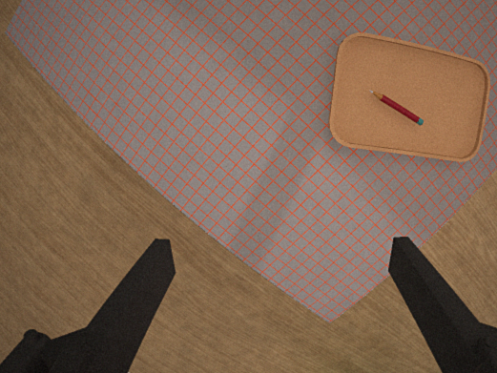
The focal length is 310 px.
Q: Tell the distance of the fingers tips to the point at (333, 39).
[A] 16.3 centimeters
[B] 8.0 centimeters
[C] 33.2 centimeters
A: [C] 33.2 centimeters
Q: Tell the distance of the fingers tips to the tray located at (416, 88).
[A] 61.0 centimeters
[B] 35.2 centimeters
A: [B] 35.2 centimeters
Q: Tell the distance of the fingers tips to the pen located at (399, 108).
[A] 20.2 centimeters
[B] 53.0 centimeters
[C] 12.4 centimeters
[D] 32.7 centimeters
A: [D] 32.7 centimeters
